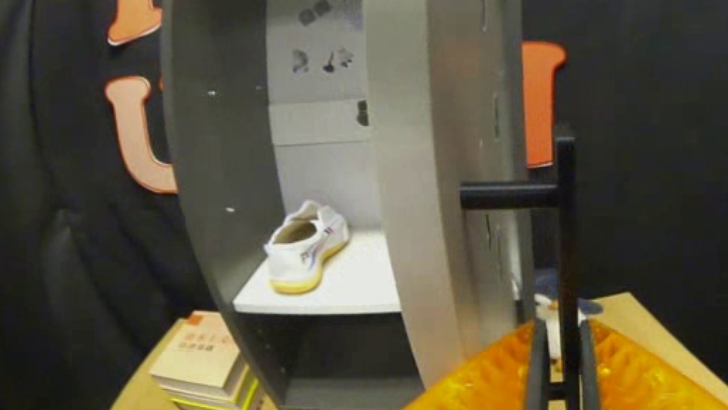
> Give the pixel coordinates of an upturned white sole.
No upturned white sole in view, so I can't say.
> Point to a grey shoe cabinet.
(215, 72)
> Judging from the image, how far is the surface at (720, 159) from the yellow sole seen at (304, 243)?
Estimated: 0.944 m.
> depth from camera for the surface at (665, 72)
0.808 m, roughly.
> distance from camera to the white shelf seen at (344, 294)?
Depth: 0.521 m.
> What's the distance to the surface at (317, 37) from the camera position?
0.699 m.
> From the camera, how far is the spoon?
This photo doesn't show any spoon.
